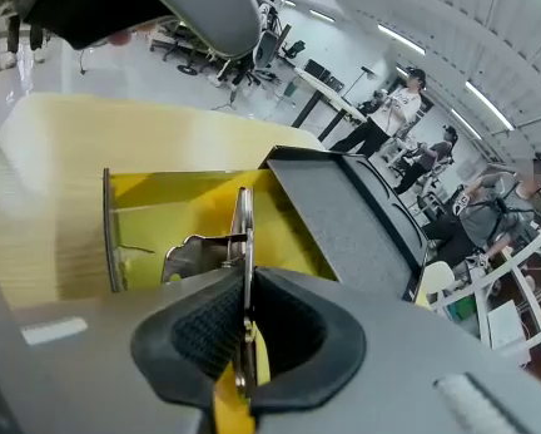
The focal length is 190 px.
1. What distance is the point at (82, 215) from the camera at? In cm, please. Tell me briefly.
It's 53 centimeters away.
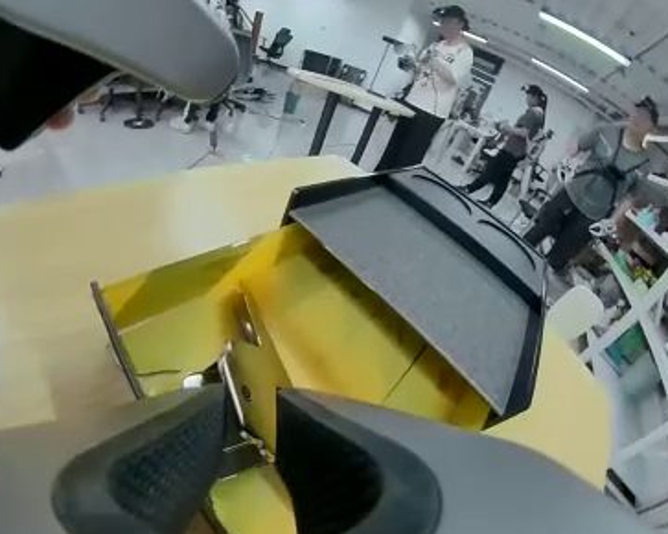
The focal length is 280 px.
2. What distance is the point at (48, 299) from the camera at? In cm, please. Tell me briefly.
It's 58 centimeters away.
